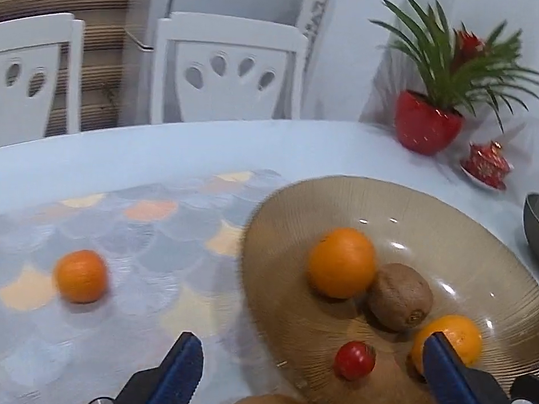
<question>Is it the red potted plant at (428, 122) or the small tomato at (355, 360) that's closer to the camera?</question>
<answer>the small tomato</answer>
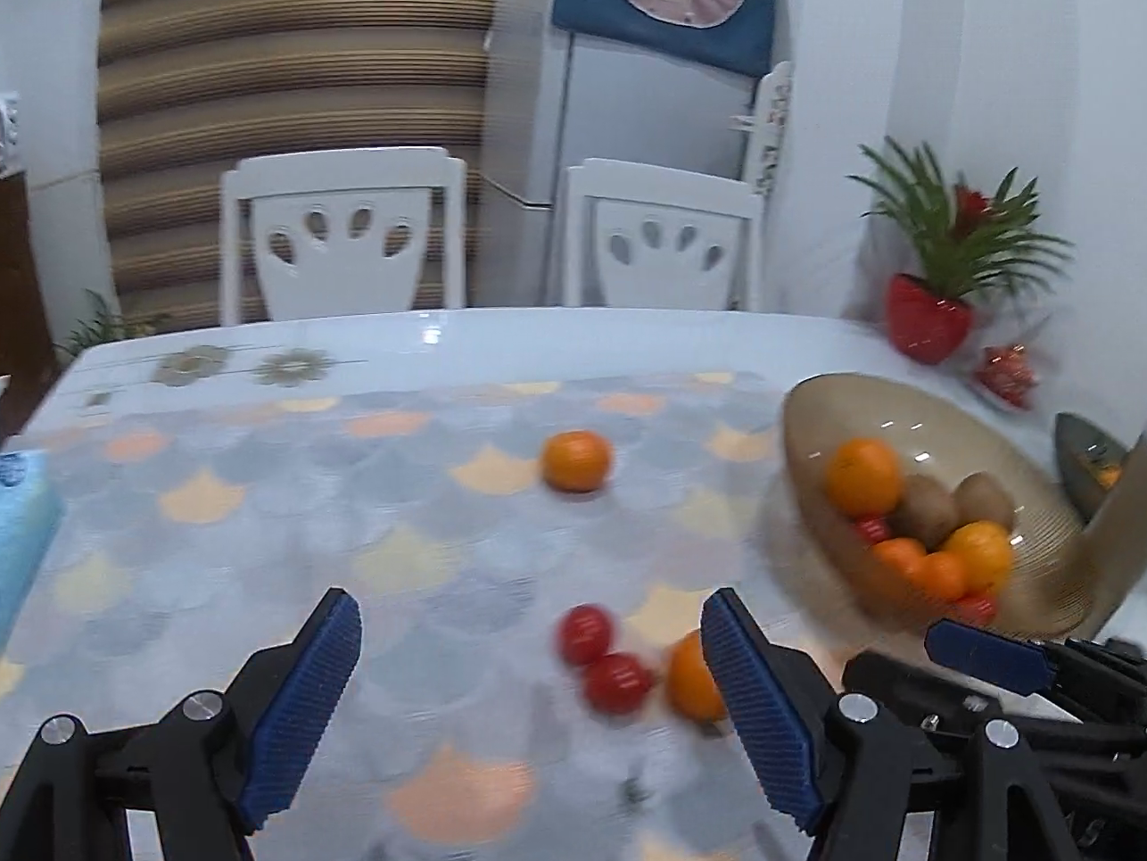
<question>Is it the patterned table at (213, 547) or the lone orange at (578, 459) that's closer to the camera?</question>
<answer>the patterned table</answer>
